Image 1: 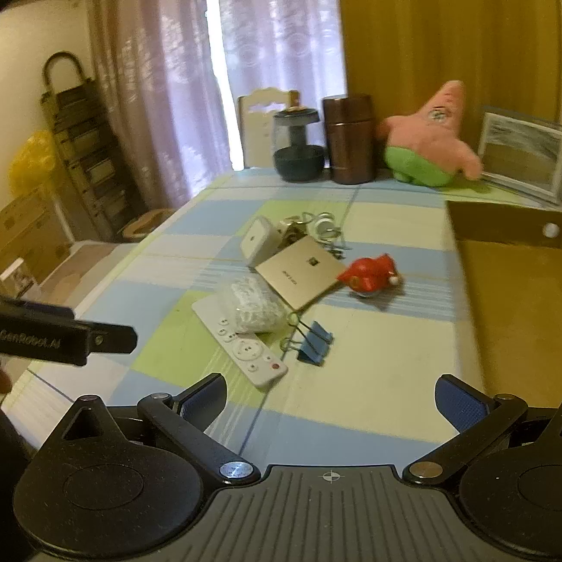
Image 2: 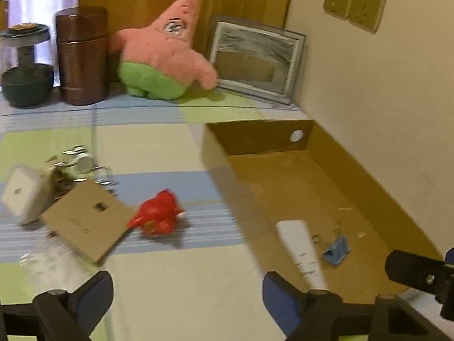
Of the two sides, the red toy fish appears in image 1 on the right.
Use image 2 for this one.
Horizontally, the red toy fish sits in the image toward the left.
